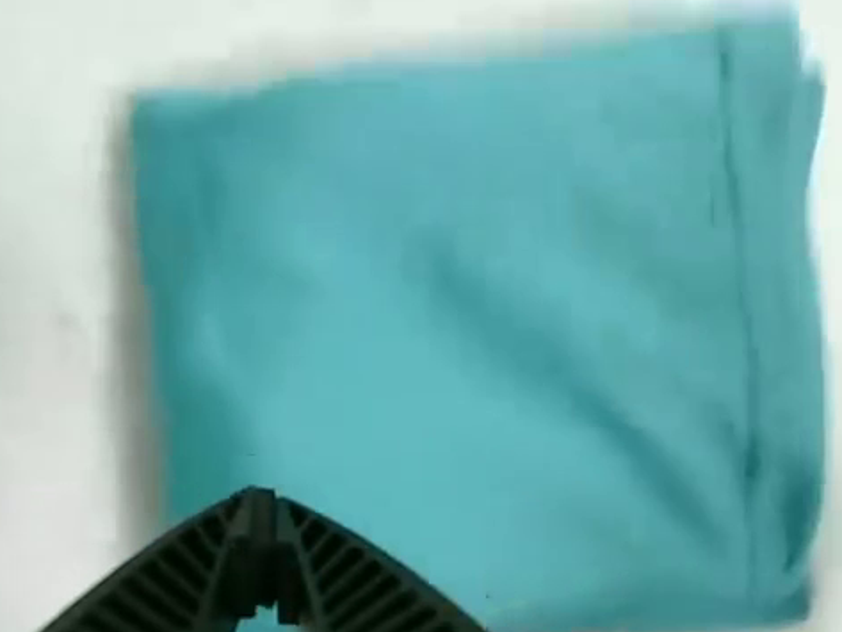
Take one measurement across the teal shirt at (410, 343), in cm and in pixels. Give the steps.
Real size ≈ 18.7 cm
Edge pixels: (150, 359), (820, 318)
Size in the image = √((820 - 150)² + (359 - 318)²) = 671 px
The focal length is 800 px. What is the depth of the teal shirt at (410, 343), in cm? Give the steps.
Depth = focal length × real size / size in the image = 800 × 18.7 / 671 = 22.3 cm
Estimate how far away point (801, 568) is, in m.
0.223
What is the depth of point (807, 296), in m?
0.228
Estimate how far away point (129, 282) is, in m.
0.210
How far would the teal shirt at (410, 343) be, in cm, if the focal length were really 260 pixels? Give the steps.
Depth = focal length × real size / size in the image = 260 × 18.7 / 671 = 7.2 cm
